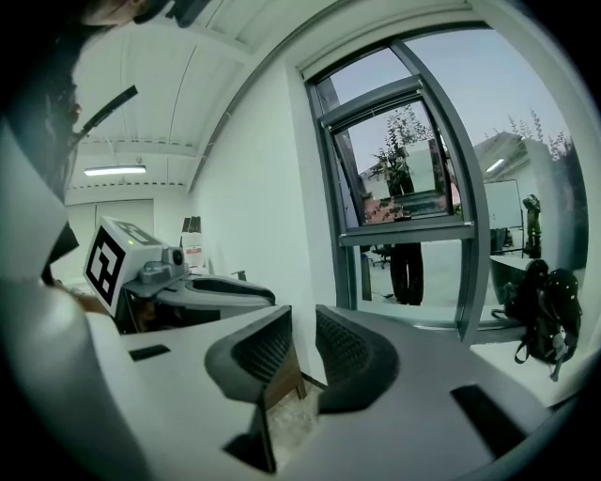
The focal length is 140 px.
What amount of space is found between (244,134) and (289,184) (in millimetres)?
893

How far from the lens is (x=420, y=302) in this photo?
2.341ft

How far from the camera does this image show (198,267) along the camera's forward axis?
154.5 centimetres

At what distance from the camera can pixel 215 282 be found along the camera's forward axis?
0.150 m

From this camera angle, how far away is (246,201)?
44.00 inches

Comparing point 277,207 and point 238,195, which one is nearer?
point 277,207

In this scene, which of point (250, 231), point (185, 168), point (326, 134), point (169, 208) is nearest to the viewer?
point (326, 134)

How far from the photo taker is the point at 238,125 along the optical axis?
1221 mm

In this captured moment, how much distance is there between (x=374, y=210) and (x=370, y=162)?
1.016 feet

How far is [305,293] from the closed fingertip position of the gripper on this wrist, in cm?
69.1

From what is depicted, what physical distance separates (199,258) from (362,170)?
6.420 feet

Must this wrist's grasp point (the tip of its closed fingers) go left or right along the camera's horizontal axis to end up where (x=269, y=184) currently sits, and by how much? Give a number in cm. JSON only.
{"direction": "left", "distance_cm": 19.1}

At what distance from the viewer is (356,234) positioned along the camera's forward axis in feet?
2.723

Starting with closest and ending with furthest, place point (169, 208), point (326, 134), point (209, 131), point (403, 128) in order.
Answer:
point (403, 128) < point (326, 134) < point (209, 131) < point (169, 208)

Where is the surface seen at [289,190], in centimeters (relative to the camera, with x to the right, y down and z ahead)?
(-5.9, -26.6, 77.1)

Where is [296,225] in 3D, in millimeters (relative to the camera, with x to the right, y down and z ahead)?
(-22, -63, 756)

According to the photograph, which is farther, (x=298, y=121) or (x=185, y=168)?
(x=185, y=168)

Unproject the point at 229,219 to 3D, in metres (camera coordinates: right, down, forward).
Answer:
(-0.743, -0.193, 1.400)

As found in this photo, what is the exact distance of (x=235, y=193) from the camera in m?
1.272

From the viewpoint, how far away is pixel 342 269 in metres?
0.923

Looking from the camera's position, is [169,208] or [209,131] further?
[169,208]

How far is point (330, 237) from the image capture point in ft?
2.939

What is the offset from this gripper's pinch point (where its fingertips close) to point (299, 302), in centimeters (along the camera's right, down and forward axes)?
(0.0, 32.9, 68.3)

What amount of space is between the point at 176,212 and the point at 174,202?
310mm

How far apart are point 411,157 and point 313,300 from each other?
3.177 ft

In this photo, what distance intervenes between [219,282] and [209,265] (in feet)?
8.388

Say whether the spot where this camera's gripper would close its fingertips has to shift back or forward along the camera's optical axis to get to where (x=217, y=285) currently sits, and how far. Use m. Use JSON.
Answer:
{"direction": "forward", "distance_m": 0.044}
